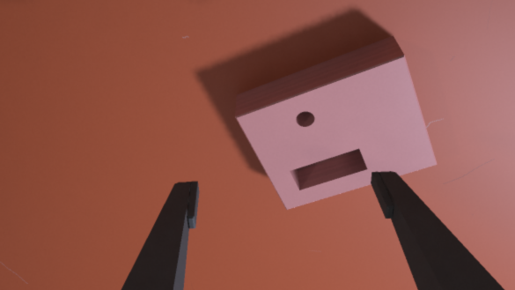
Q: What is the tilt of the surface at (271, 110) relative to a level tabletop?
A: 1 deg
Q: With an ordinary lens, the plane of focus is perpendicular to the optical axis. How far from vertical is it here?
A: 53 deg
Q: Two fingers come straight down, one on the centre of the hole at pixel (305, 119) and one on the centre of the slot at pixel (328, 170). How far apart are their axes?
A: 1 in
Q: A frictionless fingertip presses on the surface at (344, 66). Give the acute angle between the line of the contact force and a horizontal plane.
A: 0 deg
